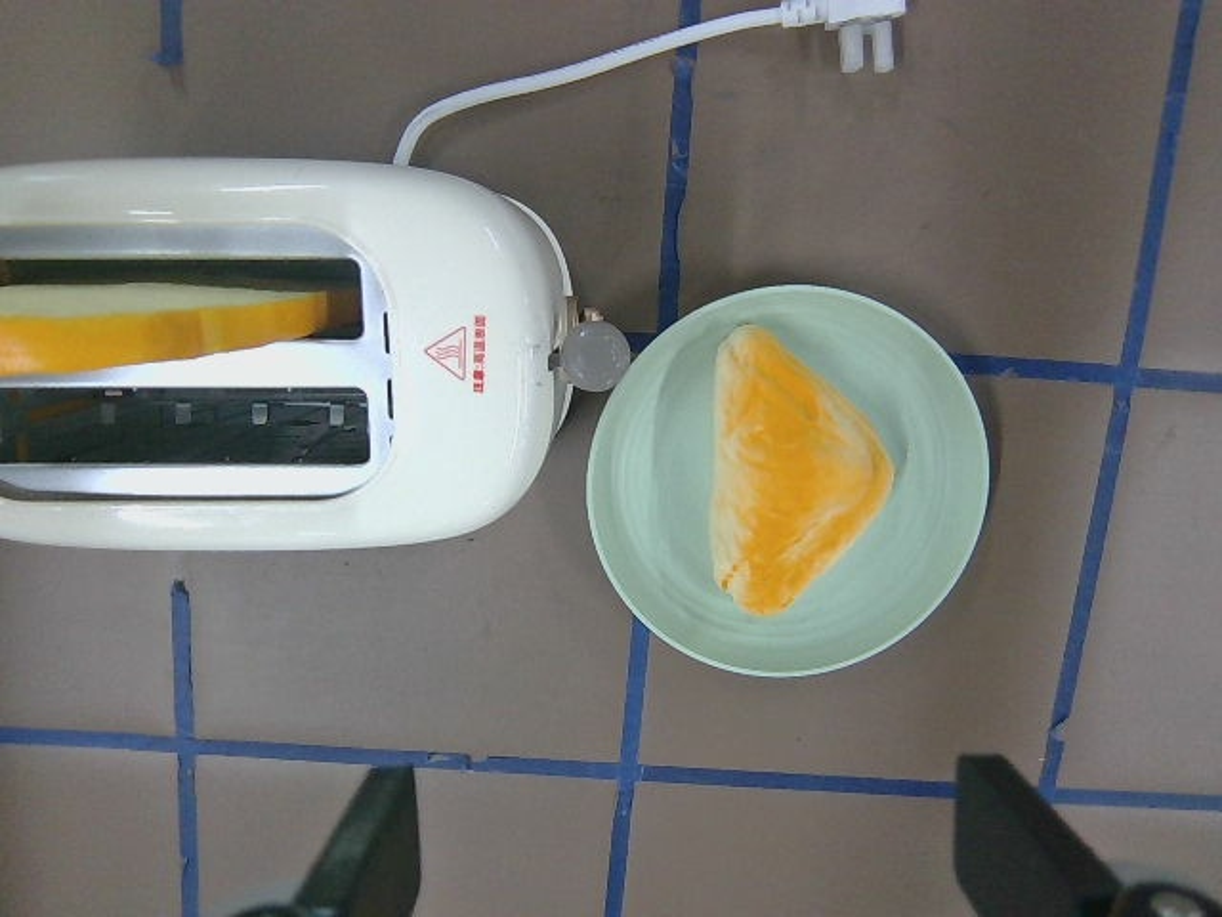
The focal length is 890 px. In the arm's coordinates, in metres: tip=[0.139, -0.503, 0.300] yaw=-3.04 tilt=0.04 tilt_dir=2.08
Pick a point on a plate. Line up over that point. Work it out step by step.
Plate: pixel (652, 457)
Where the gripper would land: (633, 493)
Error right in the image ≈ 0.010 m
Error up in the image ≈ 0.018 m
Image right, in the arm's axes = (cos(yaw), sin(yaw)) = (cos(-3.04), sin(-3.04)) = (-0.995, -0.101)
Image up, in the arm's axes = (-sin(yaw), cos(yaw)) = (0.101, -0.995)
Move = error right × image right + error up × image up = 0.010 × (-0.995, -0.101) + 0.018 × (0.101, -0.995) = (-0.008, -0.019) m
New position = tip + move = (0.139, -0.503) + (-0.008, -0.019) = (0.131, -0.522) m
Length of the move = √((-0.008)² + (-0.019)²) = 0.021 m
Lined up before moving (within 0.02 m)? 0.021 ≥ 0.02, so no
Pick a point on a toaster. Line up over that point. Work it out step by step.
Toaster: pixel (392, 428)
Where the gripper would land: (633, 493)
Error right in the image ≈ -0.083 m
Error up in the image ≈ 0.052 m
Image right, in the arm's axes = (cos(yaw), sin(yaw)) = (cos(-3.04), sin(-3.04)) = (-0.995, -0.101)
Image up, in the arm's axes = (-sin(yaw), cos(yaw)) = (0.101, -0.995)
Move = error right × image right + error up × image up = -0.083 × (-0.995, -0.101) + 0.052 × (0.101, -0.995) = (0.088, -0.043) m
New position = tip + move = (0.139, -0.503) + (0.088, -0.043) = (0.227, -0.546) m
Length of the move = √(0.088² + (-0.043)²) = 0.098 m
Lined up before moving (within 0.02 m)? 0.098 ≥ 0.02, so no
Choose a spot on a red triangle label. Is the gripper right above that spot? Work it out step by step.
Red triangle label: pixel (447, 352)
Where the gripper would land: (633, 493)
Error right in the image ≈ -0.063 m
Error up in the image ≈ 0.076 m
Image right, in the arm's axes = (cos(yaw), sin(yaw)) = (cos(-3.04), sin(-3.04)) = (-0.995, -0.101)
Image up, in the arm's axes = (-sin(yaw), cos(yaw)) = (0.101, -0.995)
Move = error right × image right + error up × image up = -0.063 × (-0.995, -0.101) + 0.076 × (0.101, -0.995) = (0.070, -0.069) m
New position = tip + move = (0.139, -0.503) + (0.070, -0.069) = (0.209, -0.572) m
Length of the move = √(0.070² + (-0.069)²) = 0.098 m
Lined up (within 0.02 m)? 0.098 ≥ 0.02, so no
